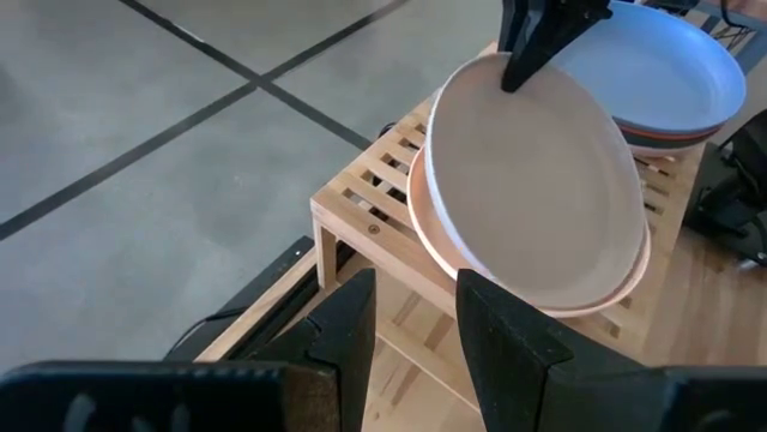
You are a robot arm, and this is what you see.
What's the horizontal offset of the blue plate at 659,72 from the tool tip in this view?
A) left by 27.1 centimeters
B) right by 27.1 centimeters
B

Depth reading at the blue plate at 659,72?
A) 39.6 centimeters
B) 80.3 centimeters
A

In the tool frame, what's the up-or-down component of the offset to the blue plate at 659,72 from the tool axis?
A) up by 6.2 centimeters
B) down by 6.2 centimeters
A

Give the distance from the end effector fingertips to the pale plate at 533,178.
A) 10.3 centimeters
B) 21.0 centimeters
B

